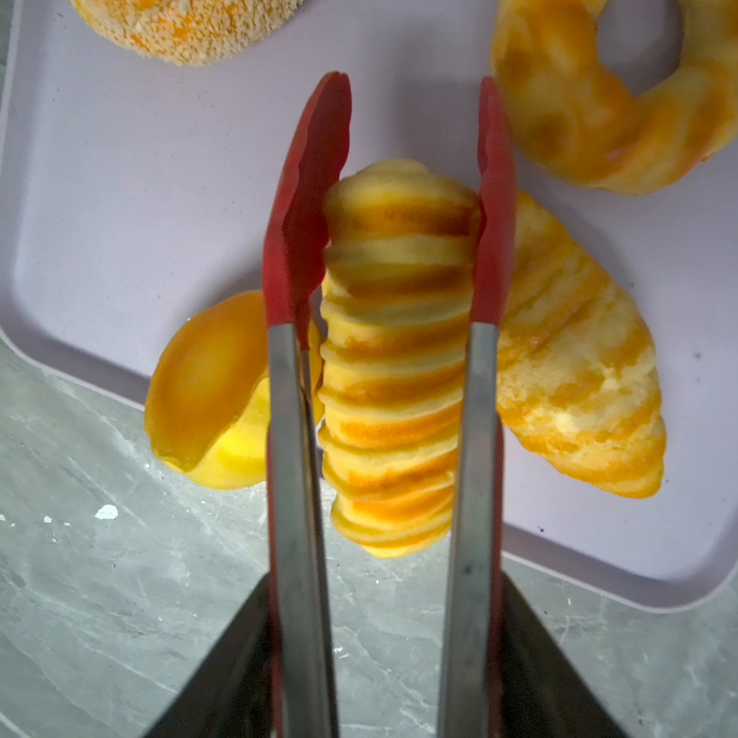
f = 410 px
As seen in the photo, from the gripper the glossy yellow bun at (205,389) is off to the left.
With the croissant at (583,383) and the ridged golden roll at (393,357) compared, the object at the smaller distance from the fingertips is the ridged golden roll.
